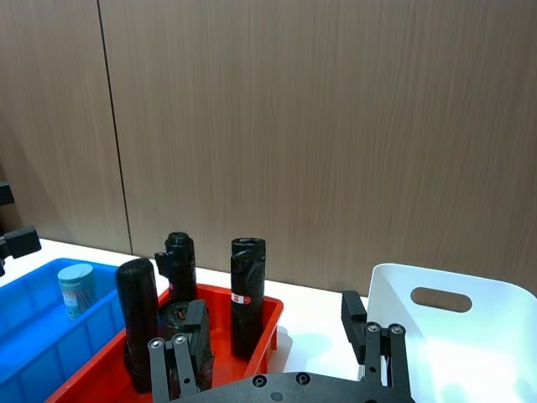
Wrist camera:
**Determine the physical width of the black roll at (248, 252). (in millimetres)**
Width-wise, the black roll at (248, 252) comes in at 40 millimeters.

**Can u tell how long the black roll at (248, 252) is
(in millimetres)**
The object referred to as the black roll at (248, 252) is roughly 165 millimeters long.

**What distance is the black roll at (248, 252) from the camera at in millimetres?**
The camera sees the black roll at (248, 252) at a depth of 419 millimeters.

